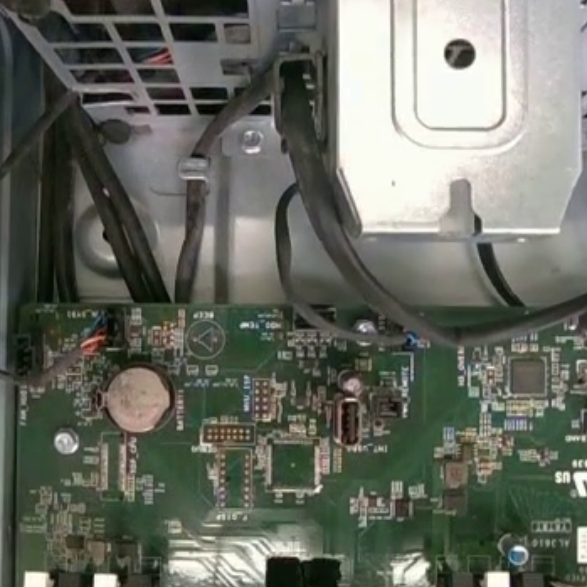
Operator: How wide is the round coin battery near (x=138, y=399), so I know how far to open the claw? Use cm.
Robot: 2.2 cm, roughly.
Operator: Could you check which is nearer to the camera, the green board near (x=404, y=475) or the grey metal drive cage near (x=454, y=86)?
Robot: Looks like the grey metal drive cage.
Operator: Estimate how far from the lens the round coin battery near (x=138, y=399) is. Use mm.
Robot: The round coin battery near (x=138, y=399) sits about 206 mm away.
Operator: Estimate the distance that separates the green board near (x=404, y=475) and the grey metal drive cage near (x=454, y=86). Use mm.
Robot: Just about 123 mm.
